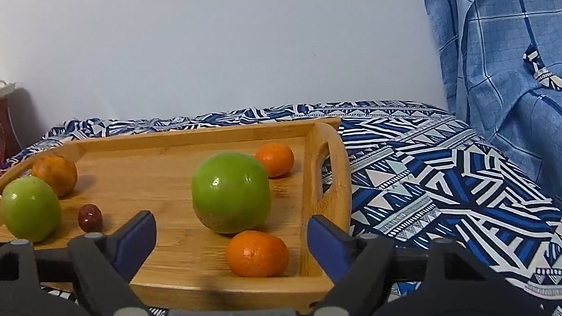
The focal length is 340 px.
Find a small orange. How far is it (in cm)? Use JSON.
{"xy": [255, 254], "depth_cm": 18.0}
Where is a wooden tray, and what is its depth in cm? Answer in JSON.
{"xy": [125, 174], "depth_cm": 36.8}
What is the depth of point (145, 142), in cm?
43.3
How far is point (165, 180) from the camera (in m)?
0.339
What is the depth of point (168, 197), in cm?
30.6
